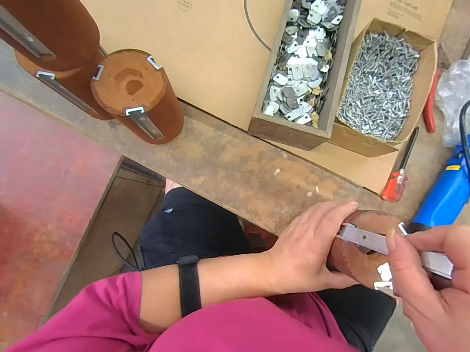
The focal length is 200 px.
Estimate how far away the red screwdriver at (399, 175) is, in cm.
31.2
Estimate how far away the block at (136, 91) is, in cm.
26.1
